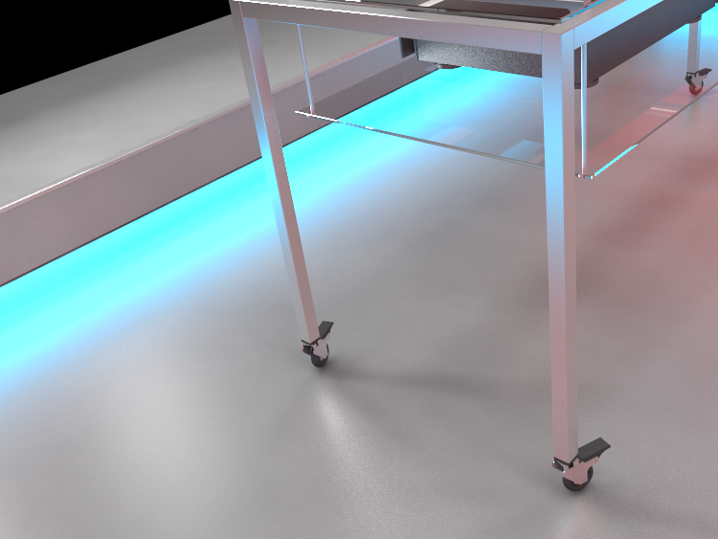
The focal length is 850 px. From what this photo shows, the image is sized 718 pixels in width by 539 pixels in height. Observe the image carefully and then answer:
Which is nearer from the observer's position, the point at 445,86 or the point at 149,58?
the point at 445,86

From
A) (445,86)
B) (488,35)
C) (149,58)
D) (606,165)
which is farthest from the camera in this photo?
(149,58)

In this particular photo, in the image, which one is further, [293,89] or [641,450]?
[293,89]

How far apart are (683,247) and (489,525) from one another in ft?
2.77

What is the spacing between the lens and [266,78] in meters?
1.28

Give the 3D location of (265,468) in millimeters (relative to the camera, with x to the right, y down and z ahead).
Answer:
(-148, 317, 1358)

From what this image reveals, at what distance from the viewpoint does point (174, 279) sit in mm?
1934

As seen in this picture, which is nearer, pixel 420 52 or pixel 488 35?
pixel 488 35

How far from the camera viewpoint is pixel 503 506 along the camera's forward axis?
122 centimetres

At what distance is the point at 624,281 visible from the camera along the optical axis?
1.67 metres

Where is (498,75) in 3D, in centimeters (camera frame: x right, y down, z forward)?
(23, -32, 137)

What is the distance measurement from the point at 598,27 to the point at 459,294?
859 millimetres

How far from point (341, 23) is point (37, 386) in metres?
0.98

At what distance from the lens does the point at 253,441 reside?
4.65 ft

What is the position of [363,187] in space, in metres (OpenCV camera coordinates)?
(0.01, -0.21, 2.22)

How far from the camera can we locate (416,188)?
2.17 m

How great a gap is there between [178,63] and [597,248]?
4.62 ft

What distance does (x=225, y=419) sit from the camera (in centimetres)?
148

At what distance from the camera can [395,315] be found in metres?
1.68

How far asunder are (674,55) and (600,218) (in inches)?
23.7

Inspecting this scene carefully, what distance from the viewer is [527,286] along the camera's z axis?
5.58 feet

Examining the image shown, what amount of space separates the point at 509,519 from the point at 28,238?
1187 mm

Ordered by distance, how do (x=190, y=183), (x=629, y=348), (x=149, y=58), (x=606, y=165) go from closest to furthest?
(x=606, y=165) < (x=629, y=348) < (x=190, y=183) < (x=149, y=58)
